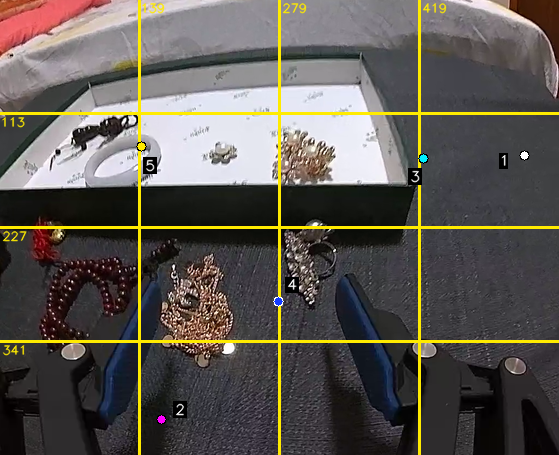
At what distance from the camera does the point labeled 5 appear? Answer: 10.5in.
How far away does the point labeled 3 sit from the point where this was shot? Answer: 9.1in.
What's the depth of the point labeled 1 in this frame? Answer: 8.8in.
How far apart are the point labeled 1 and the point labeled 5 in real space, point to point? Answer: 13.1in.
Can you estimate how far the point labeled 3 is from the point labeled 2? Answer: 9.2in.
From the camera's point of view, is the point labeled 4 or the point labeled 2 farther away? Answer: The point labeled 4.
